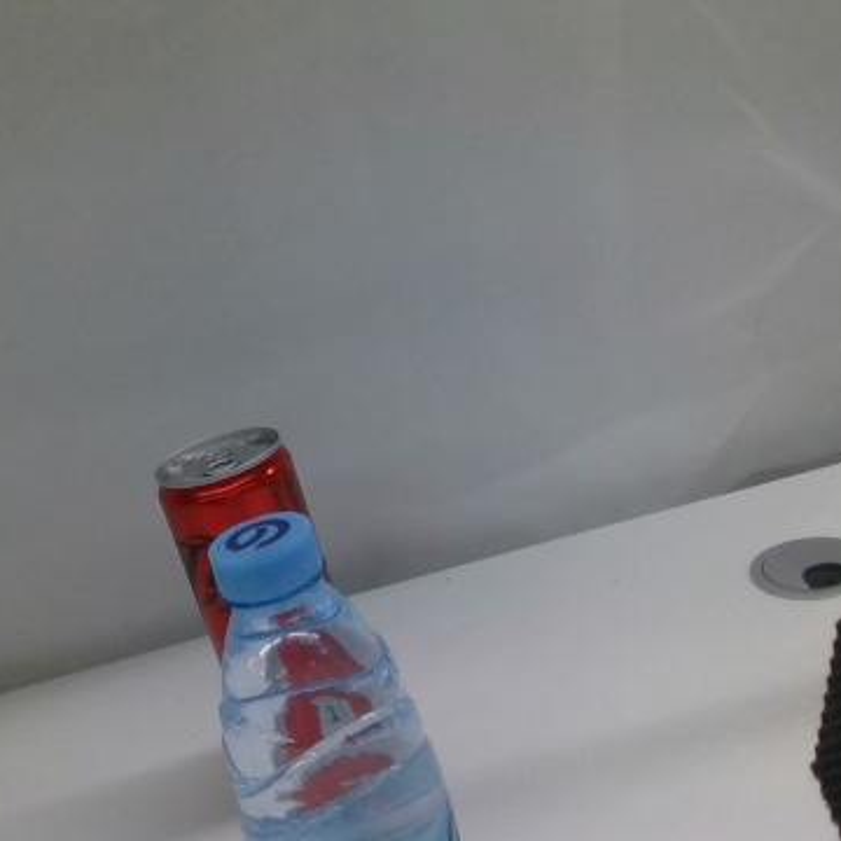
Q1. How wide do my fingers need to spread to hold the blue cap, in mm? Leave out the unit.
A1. 29

